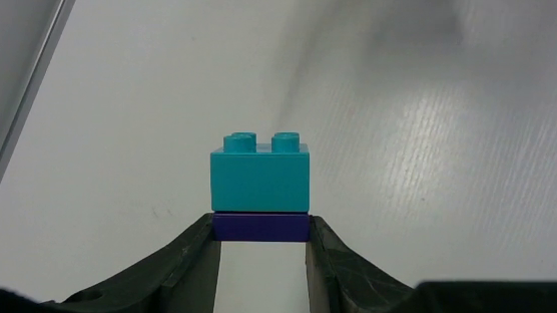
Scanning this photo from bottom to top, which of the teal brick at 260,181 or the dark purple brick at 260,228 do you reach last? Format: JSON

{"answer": "the teal brick"}

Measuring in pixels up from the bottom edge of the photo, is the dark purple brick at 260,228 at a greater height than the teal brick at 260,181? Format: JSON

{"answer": "no"}

